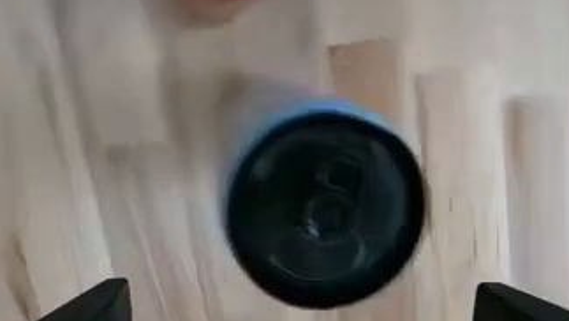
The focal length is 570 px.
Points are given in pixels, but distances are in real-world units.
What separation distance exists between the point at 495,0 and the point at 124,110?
0.656 ft

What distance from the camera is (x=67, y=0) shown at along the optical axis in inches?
10.97

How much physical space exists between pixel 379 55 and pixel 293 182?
0.174 m

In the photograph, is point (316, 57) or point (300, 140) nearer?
point (300, 140)

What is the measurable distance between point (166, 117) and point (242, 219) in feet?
0.522

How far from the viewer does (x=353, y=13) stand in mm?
298

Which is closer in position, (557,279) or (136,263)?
(136,263)

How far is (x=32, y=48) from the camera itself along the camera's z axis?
28.0 cm

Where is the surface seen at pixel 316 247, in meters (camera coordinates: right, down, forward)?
(0.008, 0.023, 0.151)

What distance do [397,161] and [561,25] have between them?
214 millimetres

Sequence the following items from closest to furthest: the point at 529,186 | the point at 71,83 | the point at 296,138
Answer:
the point at 296,138, the point at 71,83, the point at 529,186

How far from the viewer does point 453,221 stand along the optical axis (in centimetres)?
32.5

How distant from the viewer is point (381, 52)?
0.303 meters

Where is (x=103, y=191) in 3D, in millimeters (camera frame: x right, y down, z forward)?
(-95, 16, 296)

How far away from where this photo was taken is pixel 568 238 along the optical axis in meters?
0.336

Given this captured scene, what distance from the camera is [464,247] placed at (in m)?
0.328

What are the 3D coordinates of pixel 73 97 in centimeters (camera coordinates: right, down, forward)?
(-10.7, -3.1, 28.6)

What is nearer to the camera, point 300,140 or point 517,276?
point 300,140

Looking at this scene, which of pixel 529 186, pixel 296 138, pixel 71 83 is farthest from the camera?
pixel 529 186

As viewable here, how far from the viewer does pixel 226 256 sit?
310 millimetres

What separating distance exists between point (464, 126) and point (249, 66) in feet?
0.397

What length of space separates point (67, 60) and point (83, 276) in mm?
113

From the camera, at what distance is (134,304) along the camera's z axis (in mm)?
308
